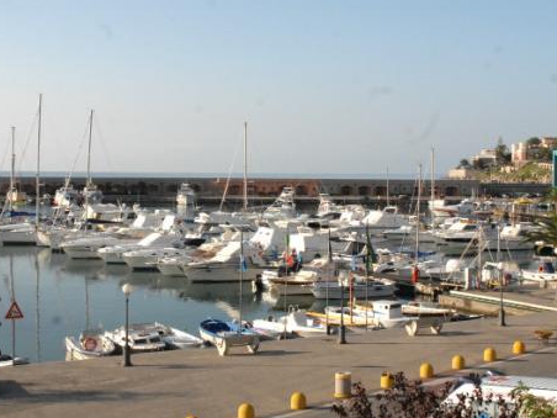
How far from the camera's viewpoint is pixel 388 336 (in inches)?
1076

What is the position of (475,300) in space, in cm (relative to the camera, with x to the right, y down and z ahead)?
(954, 443, 3984)

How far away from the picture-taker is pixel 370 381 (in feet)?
65.6

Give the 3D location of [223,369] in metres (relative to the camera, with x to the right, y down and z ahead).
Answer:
(-1.44, 4.19, 21.10)

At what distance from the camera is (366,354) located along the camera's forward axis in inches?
926

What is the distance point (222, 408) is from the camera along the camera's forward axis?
17218 millimetres

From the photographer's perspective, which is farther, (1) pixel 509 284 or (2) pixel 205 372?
(1) pixel 509 284

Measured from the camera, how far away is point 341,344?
24948 millimetres

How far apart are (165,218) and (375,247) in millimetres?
20131

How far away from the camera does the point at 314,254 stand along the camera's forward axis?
59.8 metres

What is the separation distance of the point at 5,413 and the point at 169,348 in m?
13.7

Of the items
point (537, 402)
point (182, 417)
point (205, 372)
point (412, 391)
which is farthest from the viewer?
point (205, 372)

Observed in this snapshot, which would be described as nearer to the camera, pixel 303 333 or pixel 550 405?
pixel 550 405

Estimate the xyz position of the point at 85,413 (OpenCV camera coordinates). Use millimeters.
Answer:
(-3984, 4226, 16505)

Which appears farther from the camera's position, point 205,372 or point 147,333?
point 147,333

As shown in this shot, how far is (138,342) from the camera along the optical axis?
29.4 meters

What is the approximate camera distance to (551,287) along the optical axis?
40746mm

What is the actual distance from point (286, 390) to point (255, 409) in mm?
1899

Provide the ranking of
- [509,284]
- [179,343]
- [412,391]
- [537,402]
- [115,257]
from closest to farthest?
[412,391] → [537,402] → [179,343] → [509,284] → [115,257]

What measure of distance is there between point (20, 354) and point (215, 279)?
2295 cm

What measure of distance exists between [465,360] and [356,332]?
6.67m

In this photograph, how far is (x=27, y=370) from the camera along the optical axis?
791 inches

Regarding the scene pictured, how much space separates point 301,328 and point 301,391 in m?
15.3
